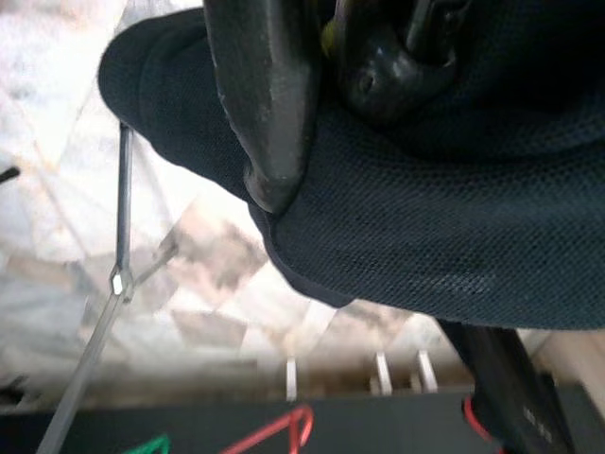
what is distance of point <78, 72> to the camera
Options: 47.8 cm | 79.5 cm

79.5 cm

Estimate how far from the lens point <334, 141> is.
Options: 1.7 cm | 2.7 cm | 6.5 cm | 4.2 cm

6.5 cm

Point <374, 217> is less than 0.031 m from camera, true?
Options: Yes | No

No

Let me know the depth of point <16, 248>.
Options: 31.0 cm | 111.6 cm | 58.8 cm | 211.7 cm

111.6 cm

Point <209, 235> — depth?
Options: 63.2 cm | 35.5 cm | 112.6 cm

112.6 cm

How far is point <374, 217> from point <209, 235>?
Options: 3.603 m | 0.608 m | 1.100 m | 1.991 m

1.100 m

